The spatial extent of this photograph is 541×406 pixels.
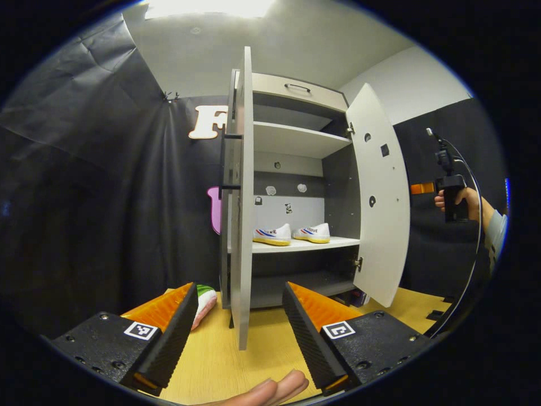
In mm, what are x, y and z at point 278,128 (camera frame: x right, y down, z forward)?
(36, -298, 592)

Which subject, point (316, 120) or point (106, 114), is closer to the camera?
point (106, 114)

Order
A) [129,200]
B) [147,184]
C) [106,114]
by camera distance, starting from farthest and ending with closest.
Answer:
1. [147,184]
2. [129,200]
3. [106,114]

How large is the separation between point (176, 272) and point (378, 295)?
913 millimetres

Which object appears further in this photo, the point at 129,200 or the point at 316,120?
the point at 316,120

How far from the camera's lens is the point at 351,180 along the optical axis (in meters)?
0.66

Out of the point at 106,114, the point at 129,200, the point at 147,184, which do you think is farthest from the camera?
the point at 147,184

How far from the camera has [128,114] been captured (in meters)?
0.45

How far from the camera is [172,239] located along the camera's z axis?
0.78 meters

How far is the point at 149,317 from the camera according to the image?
2.71 inches

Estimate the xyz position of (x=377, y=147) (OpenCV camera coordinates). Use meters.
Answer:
(0.370, -0.207, 0.502)

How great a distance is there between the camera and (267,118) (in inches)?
29.52

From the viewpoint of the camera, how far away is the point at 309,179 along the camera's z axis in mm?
866

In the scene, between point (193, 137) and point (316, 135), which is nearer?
point (316, 135)

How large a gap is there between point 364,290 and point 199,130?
45.38 inches

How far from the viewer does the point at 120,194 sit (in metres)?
0.49

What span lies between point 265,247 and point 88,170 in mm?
583

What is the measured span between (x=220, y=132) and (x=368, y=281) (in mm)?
1045

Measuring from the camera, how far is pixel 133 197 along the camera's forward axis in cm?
59.5

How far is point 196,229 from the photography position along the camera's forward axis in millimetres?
841

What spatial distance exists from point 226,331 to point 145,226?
0.61 metres

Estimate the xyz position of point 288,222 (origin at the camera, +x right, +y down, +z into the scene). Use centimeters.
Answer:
(8.4, 10.1, 82.7)

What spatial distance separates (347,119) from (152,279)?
1.19 meters
